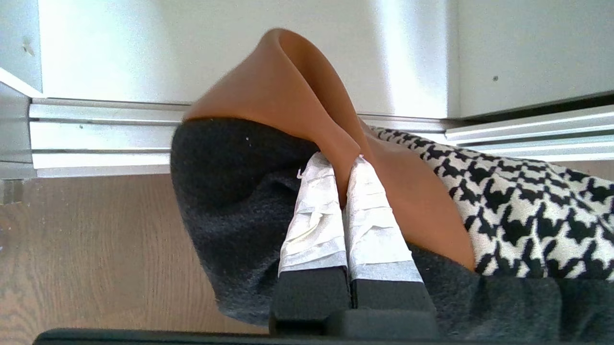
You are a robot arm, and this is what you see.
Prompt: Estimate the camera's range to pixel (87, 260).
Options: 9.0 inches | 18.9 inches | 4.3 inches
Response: 18.9 inches

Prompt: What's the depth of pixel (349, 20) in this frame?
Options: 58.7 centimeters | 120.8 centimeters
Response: 58.7 centimeters

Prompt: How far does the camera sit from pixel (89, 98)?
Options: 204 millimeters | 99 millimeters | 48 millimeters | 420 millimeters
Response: 420 millimeters

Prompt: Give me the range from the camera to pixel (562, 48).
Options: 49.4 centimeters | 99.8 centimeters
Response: 49.4 centimeters

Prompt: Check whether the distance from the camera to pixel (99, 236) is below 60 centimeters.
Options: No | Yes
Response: Yes

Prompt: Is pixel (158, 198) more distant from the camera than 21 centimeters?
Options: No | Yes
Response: Yes

